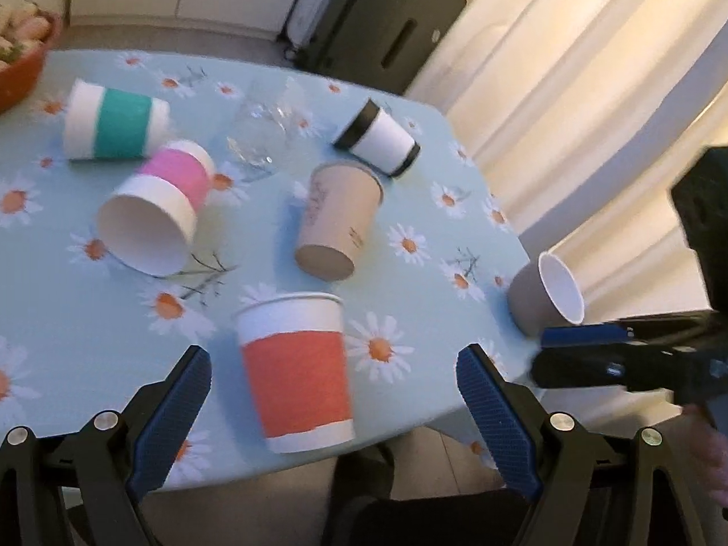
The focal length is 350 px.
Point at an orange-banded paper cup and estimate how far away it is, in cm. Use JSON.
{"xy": [298, 371], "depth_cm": 19.0}
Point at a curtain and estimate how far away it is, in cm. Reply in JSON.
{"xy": [592, 46], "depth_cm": 64.5}
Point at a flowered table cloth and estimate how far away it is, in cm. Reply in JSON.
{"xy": [50, 320], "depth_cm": 18.1}
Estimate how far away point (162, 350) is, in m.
0.213
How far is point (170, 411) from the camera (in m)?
0.080
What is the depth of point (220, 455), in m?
0.192
